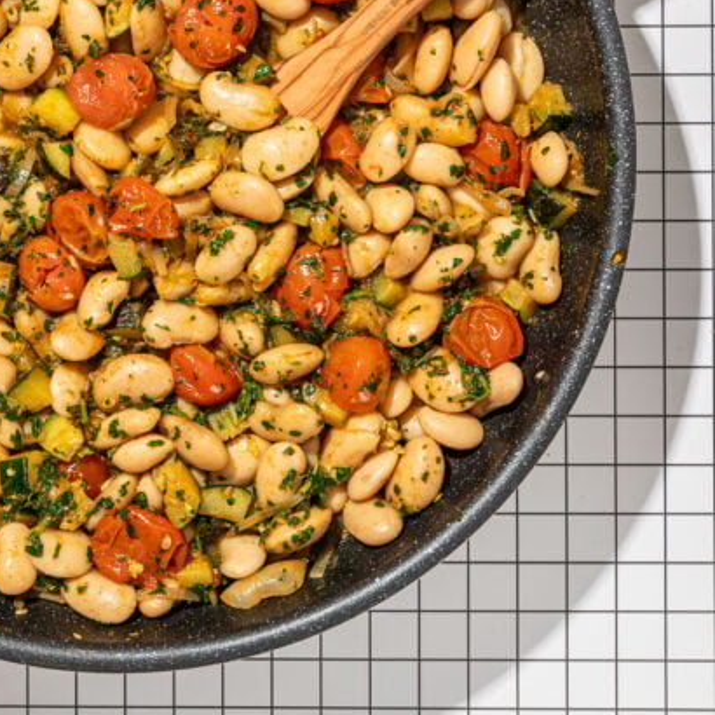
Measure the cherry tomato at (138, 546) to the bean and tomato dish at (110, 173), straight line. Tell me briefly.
Looks like 10.8 cm.

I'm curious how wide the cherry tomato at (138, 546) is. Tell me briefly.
2.8 cm wide.

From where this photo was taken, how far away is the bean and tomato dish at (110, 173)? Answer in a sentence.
The bean and tomato dish at (110, 173) sits about 62.2 cm away.

